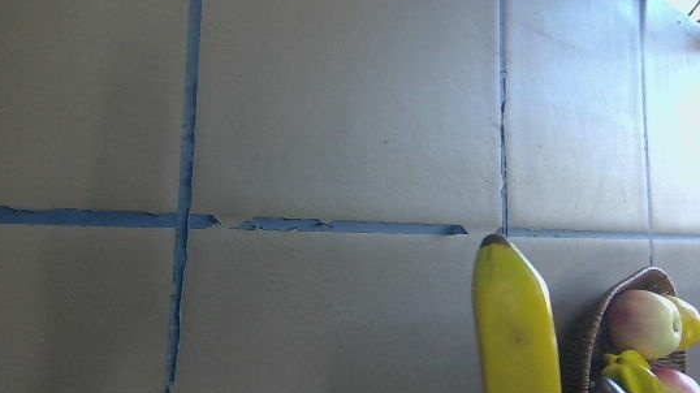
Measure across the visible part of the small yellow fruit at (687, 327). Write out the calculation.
Physical span ≈ 5.6 cm
Opposite edges: (681, 300), (692, 344)
Apparent span = √((692 - 681)² + (344 - 300)²) = 45 px
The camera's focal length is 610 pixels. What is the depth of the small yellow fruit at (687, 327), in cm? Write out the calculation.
Distance from the camera = focal length · physical span / apparent span = 610 · 5.6 / 45 = 75.9 cm
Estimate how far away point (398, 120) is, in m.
0.557
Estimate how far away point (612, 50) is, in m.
0.875
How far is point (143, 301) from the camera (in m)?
0.381
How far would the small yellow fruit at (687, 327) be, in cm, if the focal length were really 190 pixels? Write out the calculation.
Distance from the camera = focal length · physical span / apparent span = 190 · 5.6 / 45 = 23.6 cm
